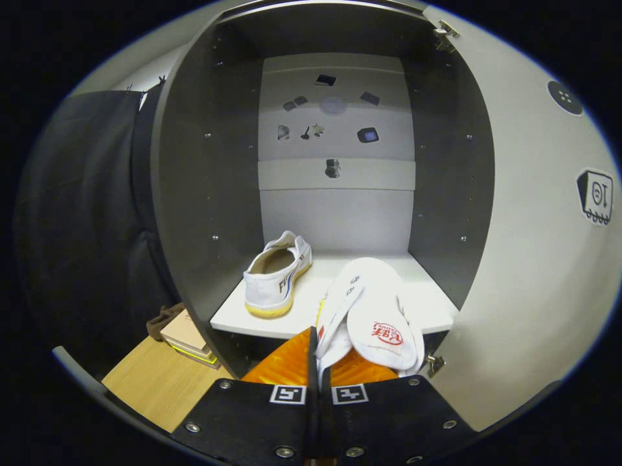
[request] How far off is the shelf @ (428,303) from whoever took this picture in mm?
[reply] about 260 mm
[request] Give me the direct distance from the shoe cabinet @ (207,195) to point (302,182). In mm, please.
[reply] about 223 mm
[request] Depth to the shoe cabinet @ (207,195), please. In mm, please.
[reply] about 258 mm
[request] How far away does point (178,115) sit from the point where this was shot in mm?
[reply] about 169 mm
[request] In terms of distance from the camera, does point (472,191) exceed point (421,108)?
[reply] nope
[request] At what distance from the camera does point (302,182) appear in mm?
[reply] about 435 mm
[request] Please determine how far apart point (472,191) and the shelf @ (428,303) are. In mm, please.
[reply] about 191 mm
